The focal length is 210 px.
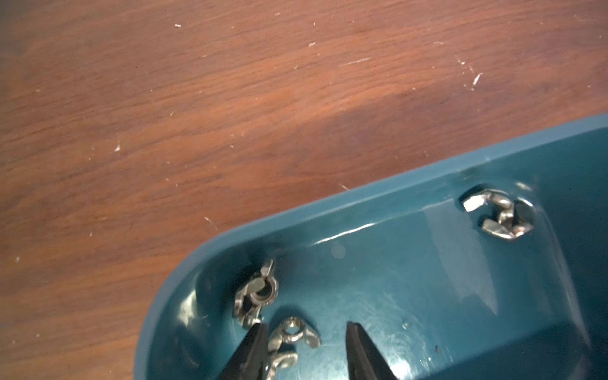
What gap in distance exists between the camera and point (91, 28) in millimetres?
153

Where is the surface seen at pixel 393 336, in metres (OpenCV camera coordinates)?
(0.057, 0.077, 0.136)

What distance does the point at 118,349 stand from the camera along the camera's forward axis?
0.135m

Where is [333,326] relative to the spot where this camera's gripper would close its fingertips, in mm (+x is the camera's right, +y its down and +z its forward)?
(18, 21, 39)

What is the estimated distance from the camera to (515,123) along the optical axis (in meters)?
0.155

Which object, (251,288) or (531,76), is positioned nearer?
(251,288)

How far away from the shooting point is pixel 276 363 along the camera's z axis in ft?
0.424

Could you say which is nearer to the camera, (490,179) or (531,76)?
(490,179)

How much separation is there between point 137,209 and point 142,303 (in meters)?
0.057

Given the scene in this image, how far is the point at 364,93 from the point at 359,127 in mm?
24

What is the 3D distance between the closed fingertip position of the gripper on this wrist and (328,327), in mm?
47

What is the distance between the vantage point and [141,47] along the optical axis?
6.01 inches

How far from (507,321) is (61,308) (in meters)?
0.289

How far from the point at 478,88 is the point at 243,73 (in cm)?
17.2

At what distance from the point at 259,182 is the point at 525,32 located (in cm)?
22.7

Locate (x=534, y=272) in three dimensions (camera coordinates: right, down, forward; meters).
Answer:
(0.154, 0.041, 0.142)

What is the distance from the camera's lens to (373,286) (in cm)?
13.8

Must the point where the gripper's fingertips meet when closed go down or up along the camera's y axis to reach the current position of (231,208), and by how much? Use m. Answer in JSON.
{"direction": "up", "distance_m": 0.049}

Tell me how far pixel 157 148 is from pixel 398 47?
7.31 inches

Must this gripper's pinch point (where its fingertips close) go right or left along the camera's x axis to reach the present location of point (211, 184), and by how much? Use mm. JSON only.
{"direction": "left", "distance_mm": 63}

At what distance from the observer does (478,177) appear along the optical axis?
0.422 ft

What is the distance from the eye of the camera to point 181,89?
0.151m

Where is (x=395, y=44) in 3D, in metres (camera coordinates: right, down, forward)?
(0.068, -0.112, 0.158)

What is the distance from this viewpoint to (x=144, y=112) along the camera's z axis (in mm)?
149

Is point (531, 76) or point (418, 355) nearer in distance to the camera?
point (418, 355)
